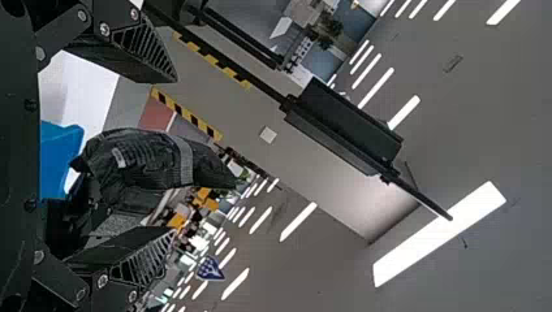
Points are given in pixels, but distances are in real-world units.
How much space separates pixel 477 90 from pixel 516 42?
23.32 inches

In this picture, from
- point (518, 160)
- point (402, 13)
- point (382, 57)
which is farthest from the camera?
point (402, 13)

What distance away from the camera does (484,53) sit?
10.617 feet

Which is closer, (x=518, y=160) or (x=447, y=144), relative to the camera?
(x=518, y=160)

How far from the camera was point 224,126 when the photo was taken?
264.0cm

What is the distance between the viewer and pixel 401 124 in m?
4.06

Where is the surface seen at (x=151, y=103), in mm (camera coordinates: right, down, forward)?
(-1252, -519, 2818)

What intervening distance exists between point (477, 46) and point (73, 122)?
4357mm

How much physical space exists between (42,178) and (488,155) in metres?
2.74

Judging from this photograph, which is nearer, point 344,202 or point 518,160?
point 518,160

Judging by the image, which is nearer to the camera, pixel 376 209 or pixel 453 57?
pixel 376 209

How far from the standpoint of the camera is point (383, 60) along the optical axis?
23.866 ft

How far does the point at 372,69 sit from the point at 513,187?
6361mm

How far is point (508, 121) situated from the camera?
227.7 centimetres

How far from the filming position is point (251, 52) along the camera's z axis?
7.701ft

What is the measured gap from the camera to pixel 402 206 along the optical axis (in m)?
2.67

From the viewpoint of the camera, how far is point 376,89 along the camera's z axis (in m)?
6.16

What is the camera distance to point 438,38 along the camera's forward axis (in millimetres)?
4844

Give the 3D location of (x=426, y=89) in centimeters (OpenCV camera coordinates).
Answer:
(215.5, -95.0, 402.5)

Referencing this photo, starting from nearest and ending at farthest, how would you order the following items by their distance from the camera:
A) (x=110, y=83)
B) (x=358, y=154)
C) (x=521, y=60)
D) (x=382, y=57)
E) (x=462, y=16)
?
1. (x=110, y=83)
2. (x=358, y=154)
3. (x=521, y=60)
4. (x=462, y=16)
5. (x=382, y=57)

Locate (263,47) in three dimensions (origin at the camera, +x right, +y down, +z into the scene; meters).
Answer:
(-0.108, -0.911, 2.378)

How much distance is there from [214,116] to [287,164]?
818 millimetres

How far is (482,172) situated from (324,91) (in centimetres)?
150.4
